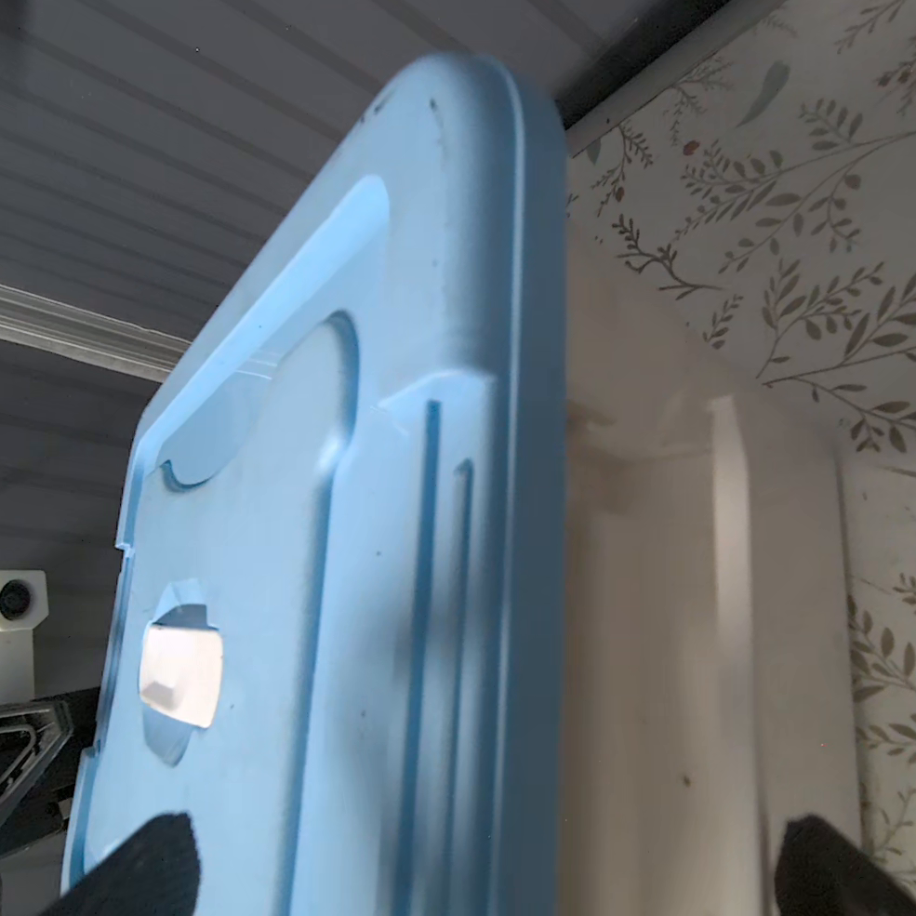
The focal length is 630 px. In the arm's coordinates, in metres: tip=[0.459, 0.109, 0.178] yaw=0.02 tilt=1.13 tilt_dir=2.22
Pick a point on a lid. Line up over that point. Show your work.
Lid: at (364, 529)
Spot straight below the gripper: (480, 850)
Error right in the image ≈ -0.015 m
Error up in the image ≈ 0.048 m
Image right, in the arm's axes = (cos(yaw), sin(yaw)) = (cos(0.02), sin(0.02)) = (1.000, 0.020)
Image up, in the arm's axes = (-sin(yaw), cos(yaw)) = (-0.020, 1.000)
Move = error right · image right + error up · image up = -0.015 · (1.000, 0.020) + 0.048 · (-0.020, 1.000) = (-0.016, 0.048) m
New position = tip + move = (0.459, 0.109) + (-0.016, 0.048) = (0.443, 0.157) m
Distance to move = √((-0.016)² + 0.048²) = 0.051 m
Lined up before the move (within 0.02 m)? 0.051 ≥ 0.02, so no
